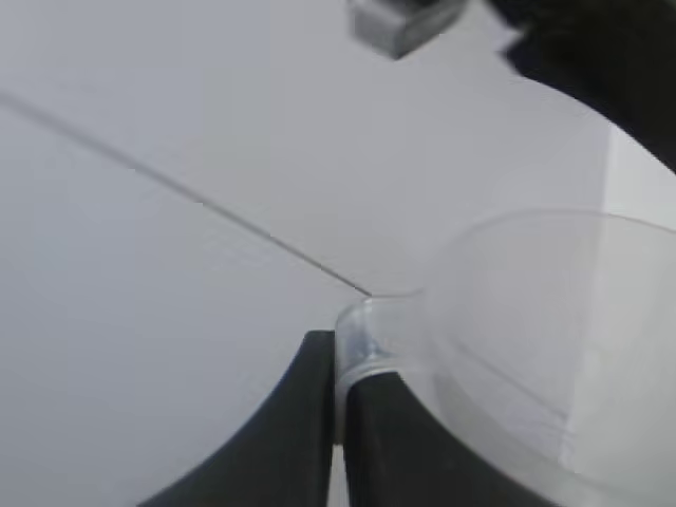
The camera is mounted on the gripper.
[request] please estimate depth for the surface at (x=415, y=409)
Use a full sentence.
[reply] Judging by eye, the surface at (x=415, y=409) is 0.086m from the camera.
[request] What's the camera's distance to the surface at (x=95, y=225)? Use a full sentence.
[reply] The z-distance from the camera to the surface at (x=95, y=225) is 0.409m.
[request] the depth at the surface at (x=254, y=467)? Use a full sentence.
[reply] Measured from the camera, the surface at (x=254, y=467) is 0.069m away.
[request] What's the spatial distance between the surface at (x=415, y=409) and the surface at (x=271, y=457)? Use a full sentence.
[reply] The straight-line distance between the surface at (x=415, y=409) and the surface at (x=271, y=457) is 0.025m.
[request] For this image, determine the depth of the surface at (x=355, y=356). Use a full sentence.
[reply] The surface at (x=355, y=356) sits 0.104m from the camera.
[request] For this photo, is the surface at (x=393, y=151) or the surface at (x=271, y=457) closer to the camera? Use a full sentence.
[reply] The nearer to the camera, of the surface at (x=393, y=151) and the surface at (x=271, y=457), is the surface at (x=271, y=457).
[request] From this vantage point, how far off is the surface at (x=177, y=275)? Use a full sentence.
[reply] From the lens, the surface at (x=177, y=275) is about 0.412m away.
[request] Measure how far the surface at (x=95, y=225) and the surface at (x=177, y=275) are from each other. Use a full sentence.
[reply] The direct distance between the surface at (x=95, y=225) and the surface at (x=177, y=275) works out to 0.071m.
